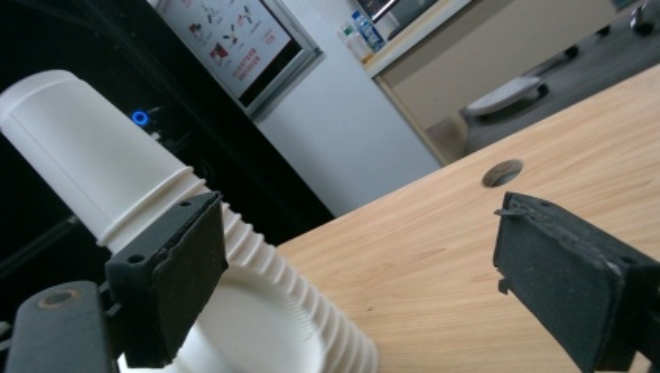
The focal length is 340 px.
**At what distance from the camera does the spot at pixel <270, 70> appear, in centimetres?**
168.8

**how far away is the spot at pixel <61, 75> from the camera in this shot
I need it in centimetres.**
24.1

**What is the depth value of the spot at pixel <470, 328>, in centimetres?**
26.4

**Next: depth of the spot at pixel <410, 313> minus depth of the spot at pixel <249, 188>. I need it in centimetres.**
-136.9

